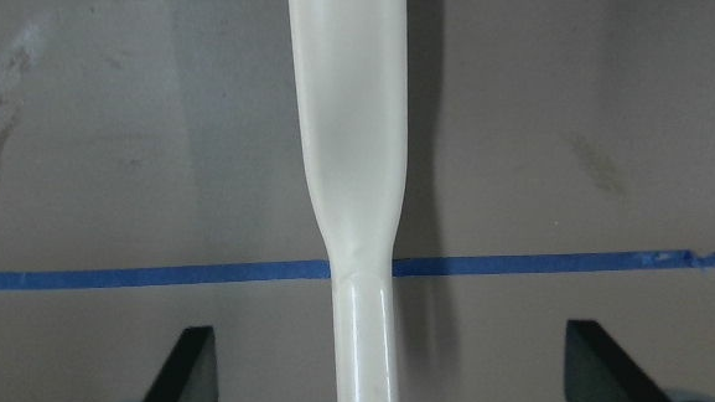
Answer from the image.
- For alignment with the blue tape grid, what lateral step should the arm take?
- Right: 13.2 cm
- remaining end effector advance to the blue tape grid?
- 12.7 cm
